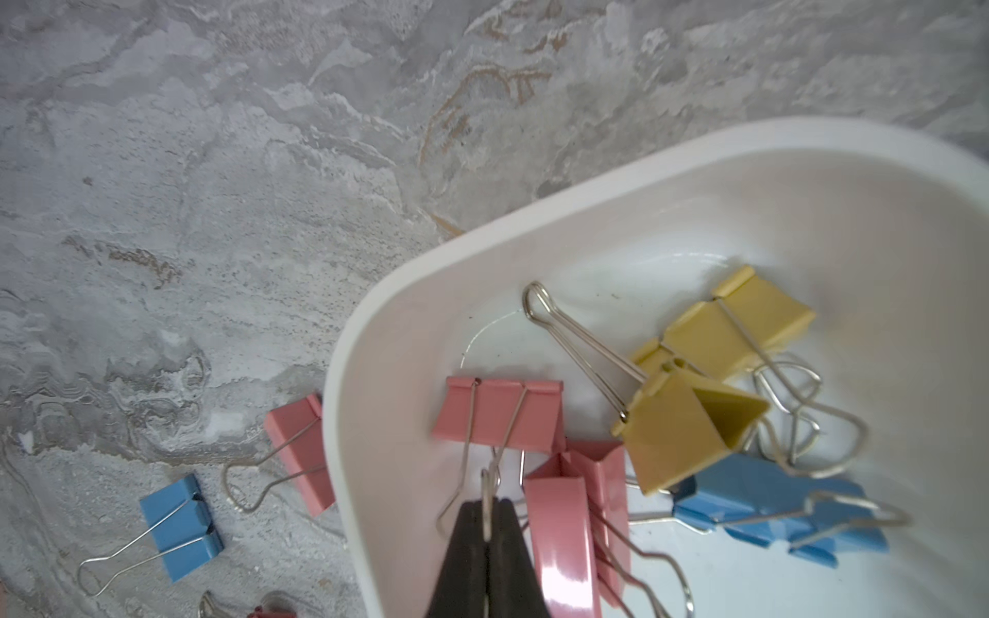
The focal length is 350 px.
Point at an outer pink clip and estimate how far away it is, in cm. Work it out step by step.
Location: (300, 456)
Edge pixels: (289, 404), (330, 506)
Apparent size = sqrt((330 - 289)^2 + (506 - 404)^2) = 110 px
Actual size: about 4.9 cm
Distance from the camera = focal length * actual size / apparent size = 350 * 4.9 / 110 = 15.6 cm
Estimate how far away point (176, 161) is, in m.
0.201
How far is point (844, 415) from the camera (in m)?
0.117
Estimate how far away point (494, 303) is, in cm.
15.0
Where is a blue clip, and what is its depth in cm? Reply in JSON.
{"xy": [180, 526], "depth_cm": 20.7}
